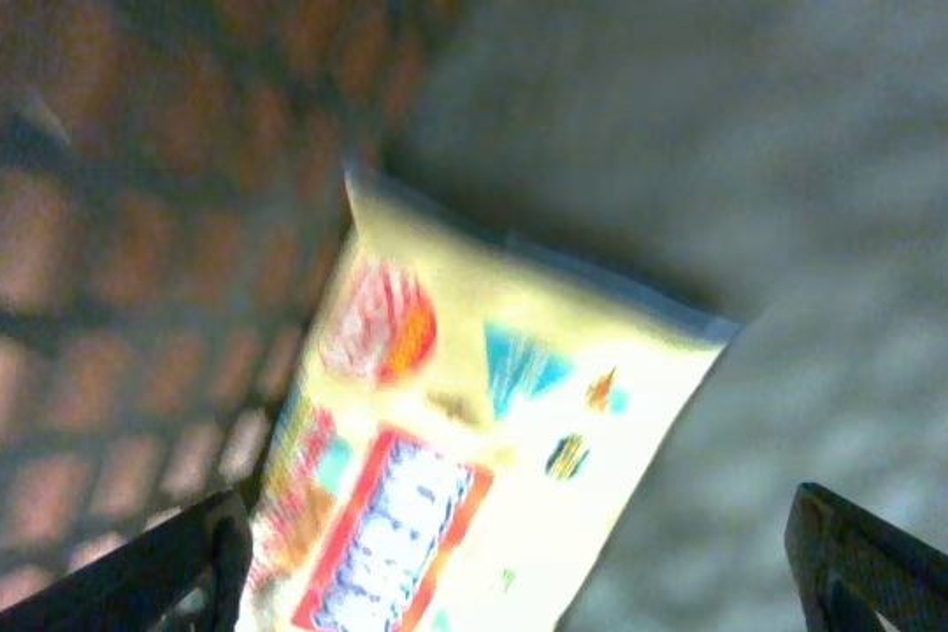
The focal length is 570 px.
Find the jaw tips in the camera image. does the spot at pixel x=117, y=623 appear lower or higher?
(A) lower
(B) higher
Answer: (A) lower
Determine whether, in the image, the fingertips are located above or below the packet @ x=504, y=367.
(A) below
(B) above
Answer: (A) below
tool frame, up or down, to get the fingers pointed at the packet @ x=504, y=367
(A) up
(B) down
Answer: (B) down
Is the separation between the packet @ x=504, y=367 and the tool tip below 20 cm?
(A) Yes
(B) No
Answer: (A) Yes
